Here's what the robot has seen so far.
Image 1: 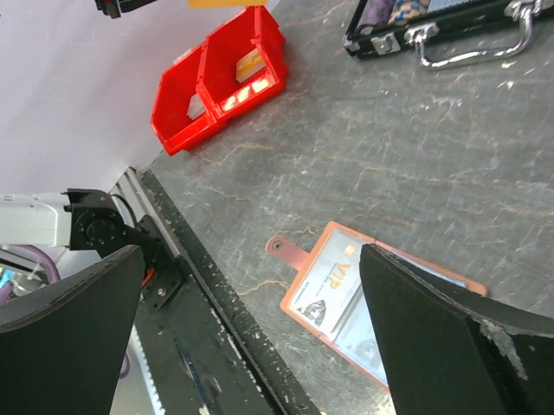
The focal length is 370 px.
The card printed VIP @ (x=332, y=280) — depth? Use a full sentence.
The picture puts the card printed VIP @ (x=332, y=280) at a depth of 35cm.
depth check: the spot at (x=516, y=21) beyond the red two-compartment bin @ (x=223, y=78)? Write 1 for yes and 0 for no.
0
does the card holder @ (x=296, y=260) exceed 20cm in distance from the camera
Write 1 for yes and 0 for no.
1
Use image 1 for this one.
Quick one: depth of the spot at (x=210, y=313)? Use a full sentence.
Relative to the camera, the spot at (x=210, y=313) sits at a depth of 44cm.
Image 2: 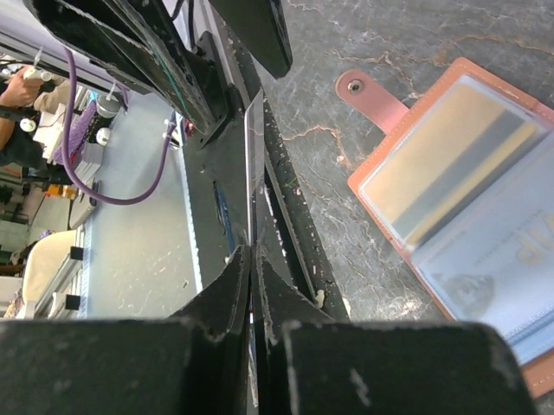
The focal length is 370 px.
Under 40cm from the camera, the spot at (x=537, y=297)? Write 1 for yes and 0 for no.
1
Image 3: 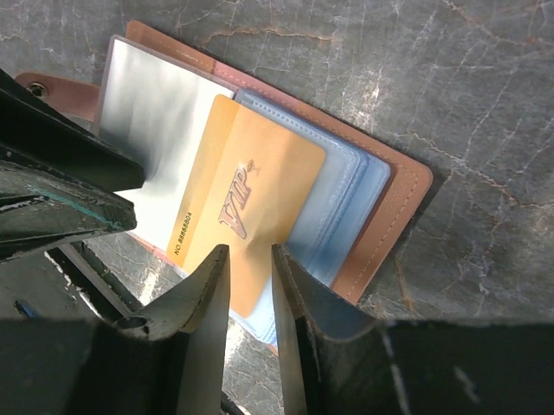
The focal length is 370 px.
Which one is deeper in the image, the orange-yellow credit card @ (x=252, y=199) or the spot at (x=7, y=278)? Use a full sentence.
Between the orange-yellow credit card @ (x=252, y=199) and the spot at (x=7, y=278), the one that lies farther from the camera is the spot at (x=7, y=278).
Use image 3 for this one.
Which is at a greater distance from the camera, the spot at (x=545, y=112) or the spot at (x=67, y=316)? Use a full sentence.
Of the spot at (x=545, y=112) and the spot at (x=67, y=316), the one sitting further away is the spot at (x=67, y=316).
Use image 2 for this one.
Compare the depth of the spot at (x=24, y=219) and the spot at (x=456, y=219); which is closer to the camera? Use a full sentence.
Comparing the spot at (x=24, y=219) and the spot at (x=456, y=219), the smaller distance from the camera belongs to the spot at (x=456, y=219).
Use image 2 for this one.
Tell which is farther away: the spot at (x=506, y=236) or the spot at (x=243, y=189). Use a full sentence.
Of the spot at (x=506, y=236) and the spot at (x=243, y=189), the more remote from the camera is the spot at (x=243, y=189).
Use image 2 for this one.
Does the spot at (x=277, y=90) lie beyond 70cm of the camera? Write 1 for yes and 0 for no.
0
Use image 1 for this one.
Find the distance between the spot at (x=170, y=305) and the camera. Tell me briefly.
The camera is separated from the spot at (x=170, y=305) by 49cm.
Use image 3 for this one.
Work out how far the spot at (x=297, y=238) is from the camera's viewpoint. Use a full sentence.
The picture puts the spot at (x=297, y=238) at a depth of 15cm.
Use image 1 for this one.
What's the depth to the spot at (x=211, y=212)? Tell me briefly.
The spot at (x=211, y=212) lies at roughly 54cm from the camera.
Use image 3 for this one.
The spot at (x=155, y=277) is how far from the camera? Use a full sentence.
The distance between the lens and the spot at (x=155, y=277) is 21cm.
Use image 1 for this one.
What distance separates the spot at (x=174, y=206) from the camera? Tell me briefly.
The camera is separated from the spot at (x=174, y=206) by 61cm.
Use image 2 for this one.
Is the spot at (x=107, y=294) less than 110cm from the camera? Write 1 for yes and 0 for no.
1
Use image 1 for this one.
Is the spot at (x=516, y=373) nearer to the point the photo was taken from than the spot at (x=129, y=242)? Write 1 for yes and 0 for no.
1
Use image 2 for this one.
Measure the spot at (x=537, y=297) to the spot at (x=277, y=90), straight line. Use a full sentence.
The segment joining the spot at (x=537, y=297) and the spot at (x=277, y=90) has a length of 28cm.
